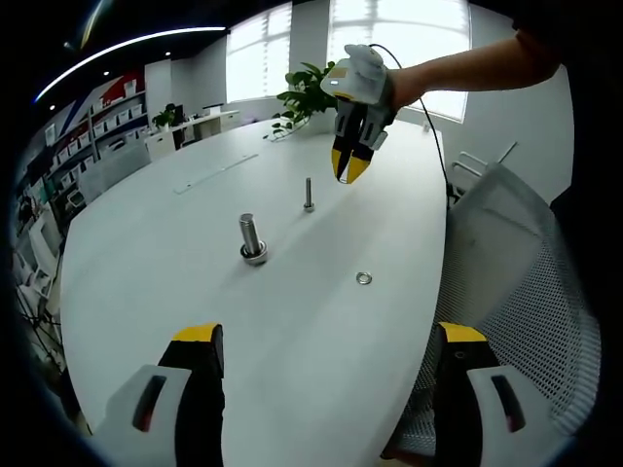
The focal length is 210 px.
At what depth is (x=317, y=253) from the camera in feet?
0.907

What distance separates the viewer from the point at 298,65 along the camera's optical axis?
2.149 m

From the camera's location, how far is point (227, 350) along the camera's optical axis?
0.165 meters

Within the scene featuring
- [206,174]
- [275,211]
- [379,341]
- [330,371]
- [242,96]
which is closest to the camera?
[330,371]

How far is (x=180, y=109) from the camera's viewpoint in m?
2.126

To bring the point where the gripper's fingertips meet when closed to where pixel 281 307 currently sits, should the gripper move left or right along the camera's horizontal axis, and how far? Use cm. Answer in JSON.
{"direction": "left", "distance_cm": 4.7}

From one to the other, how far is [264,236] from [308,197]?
0.328ft

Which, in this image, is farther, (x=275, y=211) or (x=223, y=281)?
(x=275, y=211)

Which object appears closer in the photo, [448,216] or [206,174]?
[448,216]

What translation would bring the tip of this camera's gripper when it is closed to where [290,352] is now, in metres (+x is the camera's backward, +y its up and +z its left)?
(-0.056, -0.050, 0.034)

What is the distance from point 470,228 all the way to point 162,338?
472mm

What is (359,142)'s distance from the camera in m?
0.264

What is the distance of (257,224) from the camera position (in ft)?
1.064

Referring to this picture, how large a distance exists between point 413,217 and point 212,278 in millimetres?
342

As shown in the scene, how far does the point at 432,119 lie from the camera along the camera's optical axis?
179.0 centimetres

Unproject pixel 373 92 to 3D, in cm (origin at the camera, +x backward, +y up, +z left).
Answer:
(-19.1, 16.9, -5.9)

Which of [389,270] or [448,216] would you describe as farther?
[448,216]

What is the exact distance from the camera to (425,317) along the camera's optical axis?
0.656 ft

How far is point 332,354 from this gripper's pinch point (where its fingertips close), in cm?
7.6

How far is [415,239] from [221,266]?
290mm

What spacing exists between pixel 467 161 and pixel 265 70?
3158 mm

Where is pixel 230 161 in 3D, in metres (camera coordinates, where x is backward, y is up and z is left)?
(-0.563, 0.237, 0.286)

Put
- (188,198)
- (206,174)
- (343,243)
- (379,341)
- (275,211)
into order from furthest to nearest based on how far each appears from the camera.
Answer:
(206,174) → (188,198) → (275,211) → (343,243) → (379,341)

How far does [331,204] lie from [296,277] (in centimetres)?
17.7

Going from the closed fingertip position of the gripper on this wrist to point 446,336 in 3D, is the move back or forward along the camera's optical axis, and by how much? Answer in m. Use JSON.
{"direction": "back", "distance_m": 0.032}

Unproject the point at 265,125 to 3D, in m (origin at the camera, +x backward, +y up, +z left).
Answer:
(-1.109, 0.704, 0.356)

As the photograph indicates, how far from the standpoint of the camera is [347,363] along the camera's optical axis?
0.165m
